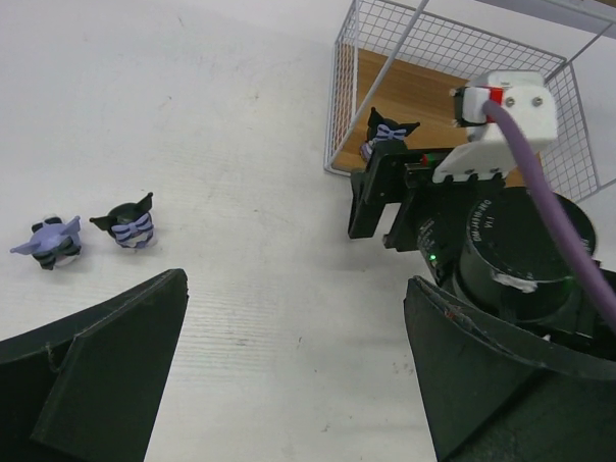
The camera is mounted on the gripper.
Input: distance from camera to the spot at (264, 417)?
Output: 33.6 cm
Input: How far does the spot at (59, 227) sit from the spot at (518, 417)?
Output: 34.3 cm
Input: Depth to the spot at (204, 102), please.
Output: 44.2 cm
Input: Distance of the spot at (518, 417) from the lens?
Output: 6.8 cm
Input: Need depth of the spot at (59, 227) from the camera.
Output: 31.6 cm
